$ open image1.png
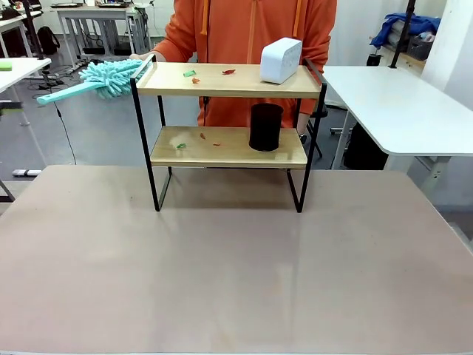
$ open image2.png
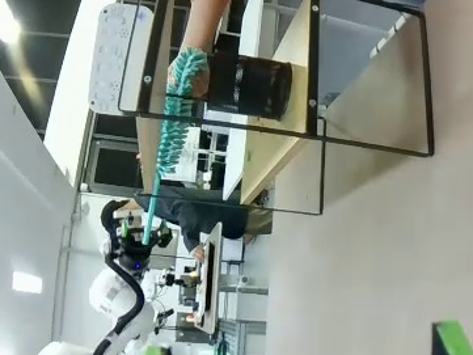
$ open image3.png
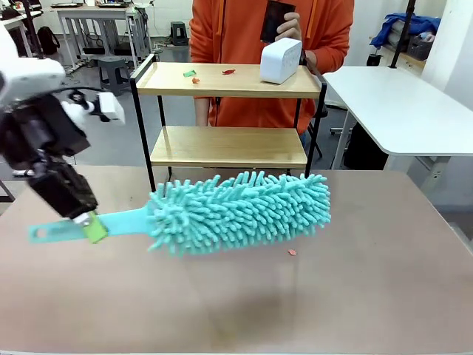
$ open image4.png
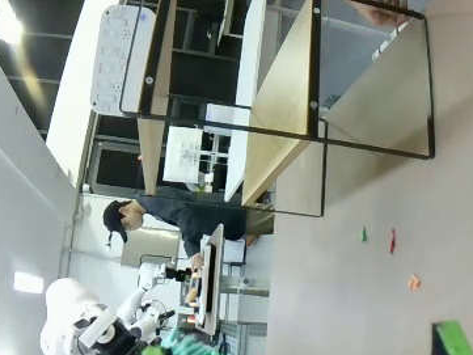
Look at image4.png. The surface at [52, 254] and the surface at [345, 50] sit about 415.5 cm from each other.
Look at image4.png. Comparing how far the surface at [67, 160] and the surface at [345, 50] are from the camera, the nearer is the surface at [345, 50].
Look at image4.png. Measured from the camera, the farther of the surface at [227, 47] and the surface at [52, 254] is the surface at [227, 47].
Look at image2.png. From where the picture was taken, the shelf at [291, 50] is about 59.8 cm away.
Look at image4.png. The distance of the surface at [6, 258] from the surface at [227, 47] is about 387.0 cm.
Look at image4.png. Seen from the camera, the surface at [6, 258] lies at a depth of 377.6 cm.
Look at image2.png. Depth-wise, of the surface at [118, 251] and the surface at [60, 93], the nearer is the surface at [118, 251].
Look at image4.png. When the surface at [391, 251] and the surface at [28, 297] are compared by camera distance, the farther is the surface at [28, 297].
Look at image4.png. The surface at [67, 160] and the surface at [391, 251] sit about 532.2 cm from each other.
